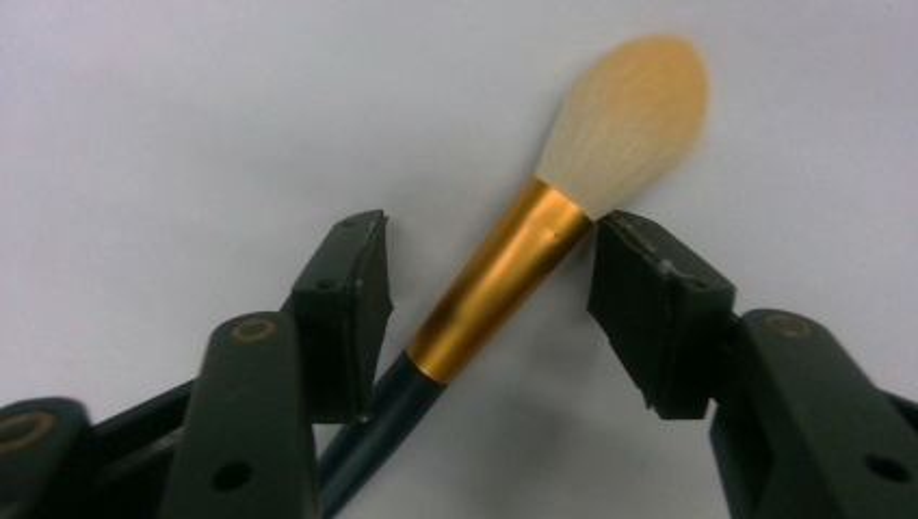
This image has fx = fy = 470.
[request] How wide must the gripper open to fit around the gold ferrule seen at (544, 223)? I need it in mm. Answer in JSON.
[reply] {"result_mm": 12}
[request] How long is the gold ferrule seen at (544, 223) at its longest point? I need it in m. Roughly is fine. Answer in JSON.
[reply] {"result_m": 0.04}
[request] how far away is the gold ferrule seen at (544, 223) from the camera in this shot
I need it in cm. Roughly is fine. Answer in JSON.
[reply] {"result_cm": 9}
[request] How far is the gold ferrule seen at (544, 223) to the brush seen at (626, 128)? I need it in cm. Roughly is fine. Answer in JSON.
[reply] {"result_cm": 2}
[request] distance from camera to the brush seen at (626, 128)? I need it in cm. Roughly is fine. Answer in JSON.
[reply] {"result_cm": 8}
